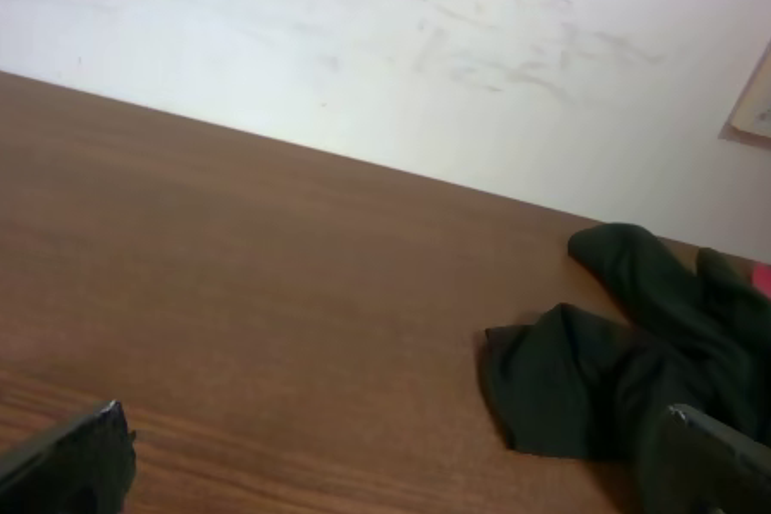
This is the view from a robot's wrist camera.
* **the dark garment near x=585, y=377 forward separation from the jaw tips along the gripper's axis:** 8.7 inches
* **left/right shift for the dark garment near x=585, y=377:** Right 5.0 inches
